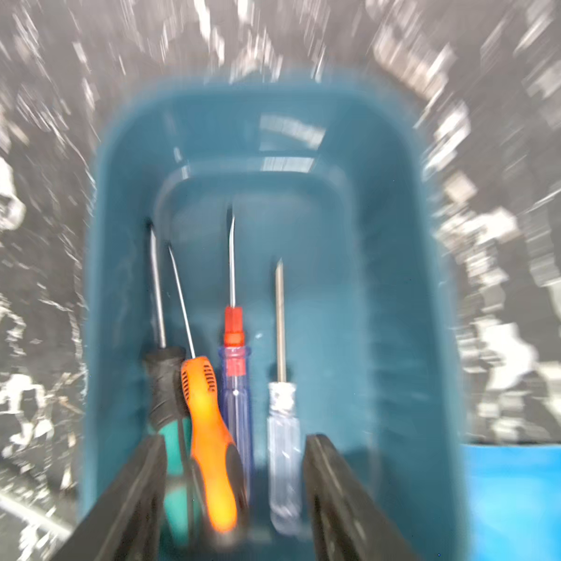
For horizontal centring in the photo, must the black-and-green screwdriver @ x=163, y=388 travel left or right? Right
Relative to the gripper, is the orange screwdriver @ x=211, y=437 positioned on the left or the right in this image? Left
Gripper fingertips to the blue screwdriver @ x=236, y=403, straight line: more than 5.8 cm? Answer yes or no. Yes
